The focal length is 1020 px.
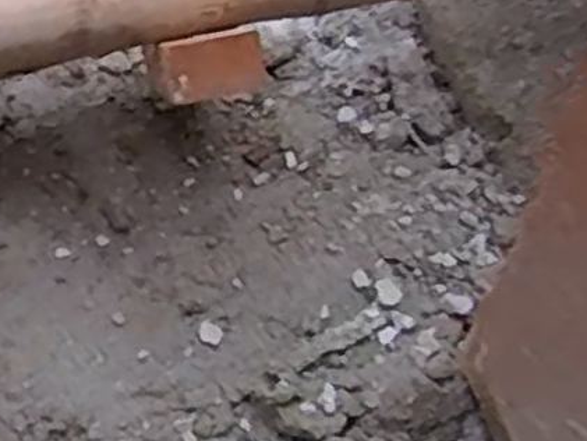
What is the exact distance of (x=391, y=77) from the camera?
896 millimetres

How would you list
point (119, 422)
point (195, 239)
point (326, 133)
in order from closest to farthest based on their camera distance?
point (119, 422) < point (195, 239) < point (326, 133)

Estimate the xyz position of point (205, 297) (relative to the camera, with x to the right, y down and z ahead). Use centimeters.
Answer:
(-6.5, 5.8, 75.5)

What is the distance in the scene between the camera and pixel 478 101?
873 mm

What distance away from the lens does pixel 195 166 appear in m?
0.821

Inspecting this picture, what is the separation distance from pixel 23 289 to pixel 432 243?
314mm

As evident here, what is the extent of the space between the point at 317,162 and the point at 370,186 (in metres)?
0.047

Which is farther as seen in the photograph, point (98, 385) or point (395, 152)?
point (395, 152)

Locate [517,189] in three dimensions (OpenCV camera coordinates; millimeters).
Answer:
(176, -25, 839)

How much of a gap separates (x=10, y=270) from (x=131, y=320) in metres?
0.099

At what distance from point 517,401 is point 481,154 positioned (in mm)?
263

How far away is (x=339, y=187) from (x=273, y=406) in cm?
20.6

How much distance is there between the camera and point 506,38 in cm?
89.7

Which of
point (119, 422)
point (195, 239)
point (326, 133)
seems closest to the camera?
point (119, 422)

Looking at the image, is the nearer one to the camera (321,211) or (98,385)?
(98,385)

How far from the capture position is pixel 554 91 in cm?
85.8

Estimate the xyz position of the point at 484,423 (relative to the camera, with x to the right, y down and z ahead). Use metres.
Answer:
(0.126, 0.136, 0.703)

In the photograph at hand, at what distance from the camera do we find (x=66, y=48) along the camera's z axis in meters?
0.649

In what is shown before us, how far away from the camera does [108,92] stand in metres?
0.859

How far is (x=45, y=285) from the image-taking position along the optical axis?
29.03 inches

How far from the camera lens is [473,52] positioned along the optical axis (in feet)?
2.909
